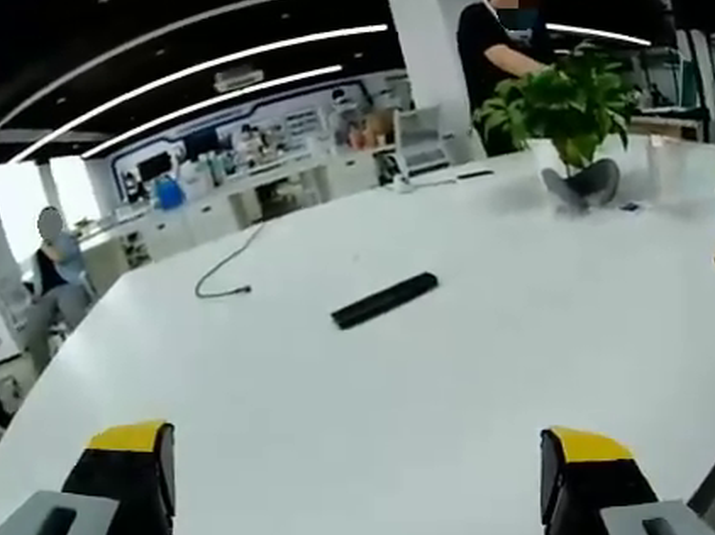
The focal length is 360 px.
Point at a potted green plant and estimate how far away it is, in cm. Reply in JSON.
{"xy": [559, 121], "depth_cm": 61.4}
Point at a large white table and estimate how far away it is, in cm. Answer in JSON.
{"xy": [446, 391], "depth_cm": 29.9}
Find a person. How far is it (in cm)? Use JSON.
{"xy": [493, 26], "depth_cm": 123.7}
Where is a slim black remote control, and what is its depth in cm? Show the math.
Pixel: (385, 300)
Opposite edges: (334, 323), (436, 278)
Apparent span = sqrt((436 - 334)^2 + (323 - 278)^2) = 111 px
Actual span: about 15.2 cm
Depth = focal length * actual span / apparent span = 360 * 15.2 / 111 = 49.3 cm
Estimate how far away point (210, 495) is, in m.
0.230
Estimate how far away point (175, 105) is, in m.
4.932
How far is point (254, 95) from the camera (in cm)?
518.0
